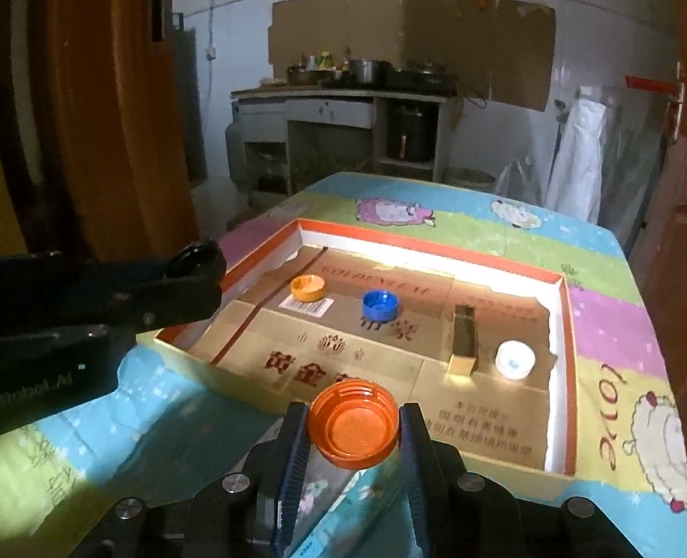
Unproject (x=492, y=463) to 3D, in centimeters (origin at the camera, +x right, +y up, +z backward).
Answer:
(7.8, -9.5, -16.1)

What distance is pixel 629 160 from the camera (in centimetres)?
118.9

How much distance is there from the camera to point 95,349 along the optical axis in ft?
0.26

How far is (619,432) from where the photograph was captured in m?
0.20

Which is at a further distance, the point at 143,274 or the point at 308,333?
the point at 308,333

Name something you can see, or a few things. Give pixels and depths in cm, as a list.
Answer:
- orange bottle cap (353,429): 11.6 cm

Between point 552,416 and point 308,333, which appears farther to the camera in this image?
point 308,333

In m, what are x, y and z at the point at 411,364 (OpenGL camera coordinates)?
(0.050, -0.063, -0.261)

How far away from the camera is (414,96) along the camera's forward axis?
4.943 ft

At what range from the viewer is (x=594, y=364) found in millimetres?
258

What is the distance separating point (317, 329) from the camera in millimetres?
293

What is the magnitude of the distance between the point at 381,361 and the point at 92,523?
0.780ft

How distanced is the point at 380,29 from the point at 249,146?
1.08 meters

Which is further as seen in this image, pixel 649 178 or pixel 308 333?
pixel 649 178

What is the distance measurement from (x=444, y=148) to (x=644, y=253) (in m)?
1.16

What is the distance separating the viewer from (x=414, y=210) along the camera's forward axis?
0.53 metres

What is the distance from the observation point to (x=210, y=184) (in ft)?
9.01

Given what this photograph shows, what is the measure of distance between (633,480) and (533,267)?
0.22m
